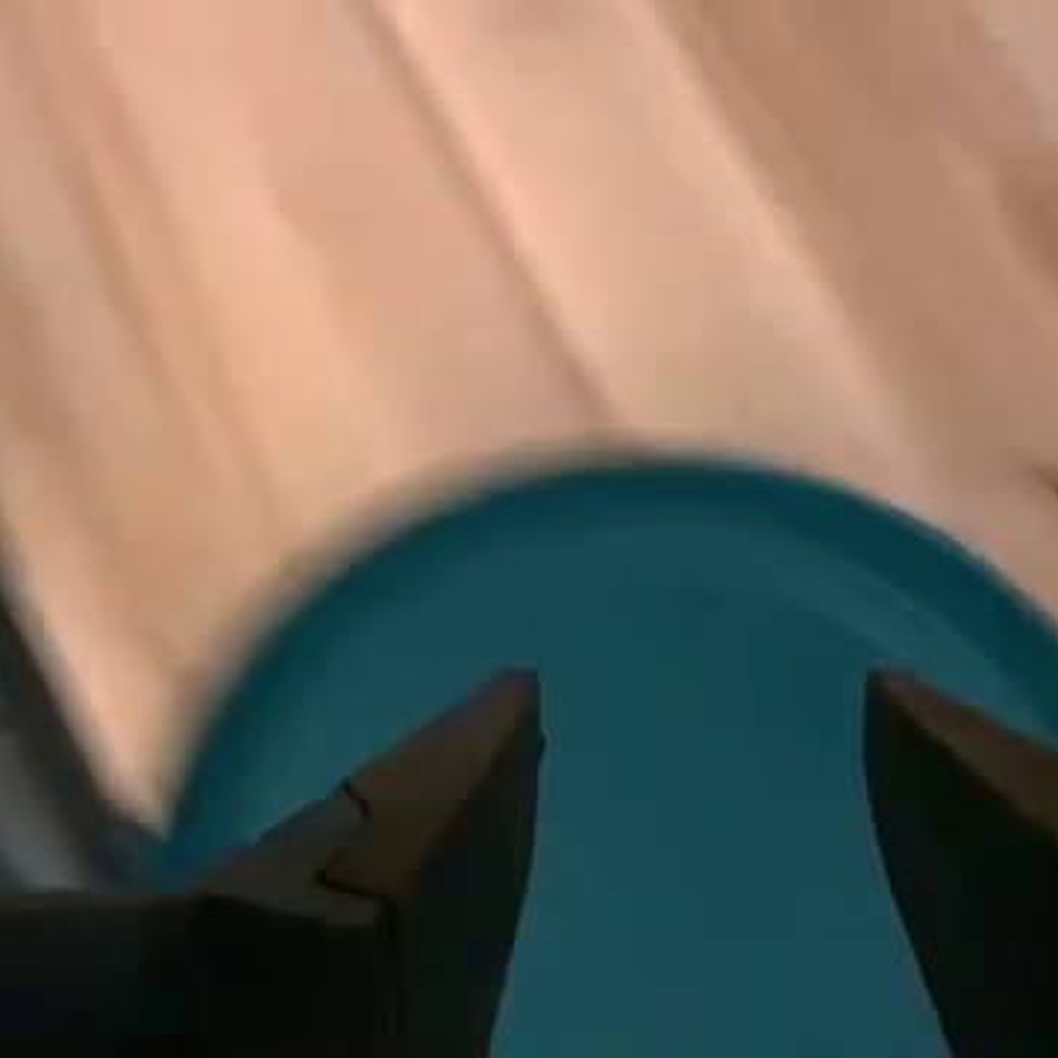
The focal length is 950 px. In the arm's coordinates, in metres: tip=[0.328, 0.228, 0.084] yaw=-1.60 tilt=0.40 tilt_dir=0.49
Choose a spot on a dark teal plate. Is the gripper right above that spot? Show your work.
Dark teal plate: pixel (703, 592)
Spot straight below the gripper: (754, 617)
Offset right in the picture: about -0.010 m
Offset up in the picture: about 0.005 m
Picture right, in the arm's axes = (cos(yaw), sin(yaw)) = (cos(-1.60), sin(-1.60)) = (-0.029, -1.000)
Picture up, in the arm's axes = (-sin(yaw), cos(yaw)) = (1.000, -0.029)
Move = offset right * picture right + offset up * picture up = -0.010 * (-0.029, -1.000) + 0.005 * (1.000, -0.029) = (0.005, 0.010) m
Goal = tip + move = (0.328, 0.228) + (0.005, 0.010) = (0.333, 0.238) m
Distance to move = sqrt(0.005^2 + 0.010^2) = 0.011 m
Lined up (within 0.02 m)? 0.011 < 0.02, so yes
